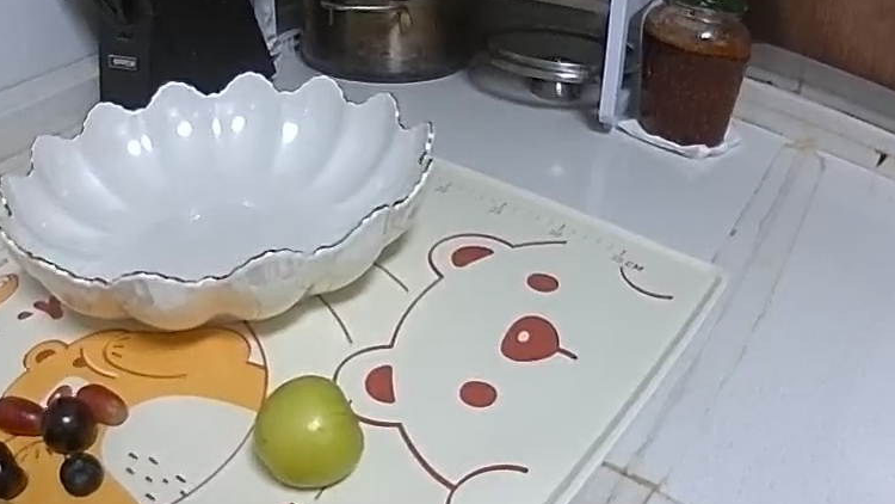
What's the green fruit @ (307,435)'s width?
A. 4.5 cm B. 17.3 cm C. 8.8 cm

A

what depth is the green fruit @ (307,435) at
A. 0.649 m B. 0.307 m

B

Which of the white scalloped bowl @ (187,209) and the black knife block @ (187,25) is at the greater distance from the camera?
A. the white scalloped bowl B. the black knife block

B

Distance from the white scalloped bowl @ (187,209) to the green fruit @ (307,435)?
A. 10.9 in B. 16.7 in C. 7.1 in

A

